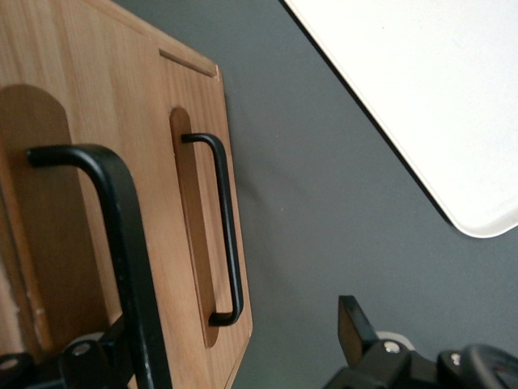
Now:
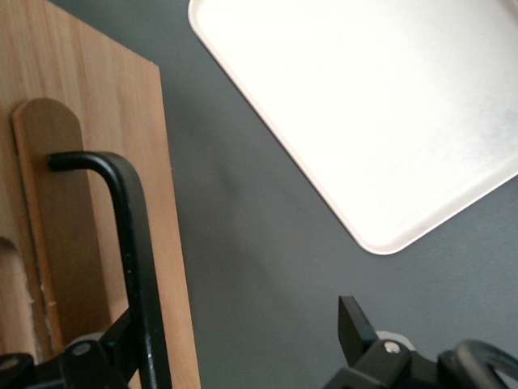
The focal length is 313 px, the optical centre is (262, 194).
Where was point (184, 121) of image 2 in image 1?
[257, 90]
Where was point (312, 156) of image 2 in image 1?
[404, 128]
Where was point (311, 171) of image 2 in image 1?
[402, 145]
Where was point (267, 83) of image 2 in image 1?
[356, 45]
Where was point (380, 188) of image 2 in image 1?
[482, 164]
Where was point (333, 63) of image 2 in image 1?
[437, 19]
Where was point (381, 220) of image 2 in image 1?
[480, 200]
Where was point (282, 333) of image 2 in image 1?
hidden
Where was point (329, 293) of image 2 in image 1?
[412, 278]
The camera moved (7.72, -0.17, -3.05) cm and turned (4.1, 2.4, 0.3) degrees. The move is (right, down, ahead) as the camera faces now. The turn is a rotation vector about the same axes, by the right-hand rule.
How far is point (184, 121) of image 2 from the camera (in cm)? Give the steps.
Same point in image 1: (257, 90)
Lens distortion: small
Corrected for the turn = (257, 90) rotated by (-4.1, -2.4, -0.3) degrees = (244, 114)
Disparity in x = 244 - 184 = 60 px
Pixels from centre = 244 - 262 = -18 px
Depth = (focal length * move right - pixels from centre * move ahead) / disparity = (313 * 7.72 - (-18) * (-3.05)) / 60 = (2416.36 - 54.9) / 60 = 2361.46 / 60 = 39.4 cm
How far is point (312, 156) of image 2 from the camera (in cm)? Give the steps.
Same point in image 1: (404, 128)
Lens distortion: small
Corrected for the turn = (404, 128) rotated by (-4.1, -2.4, -0.3) degrees = (387, 151)
Disparity in x = 387 - 312 = 75 px
Pixels from centre = 387 - 262 = 125 px
Depth = (focal length * move right - pixels from centre * move ahead) / disparity = (313 * 7.72 - 125 * (-3.05)) / 75 = (2416.36 - (-381.25)) / 75 = 2797.61 / 75 = 37.3 cm
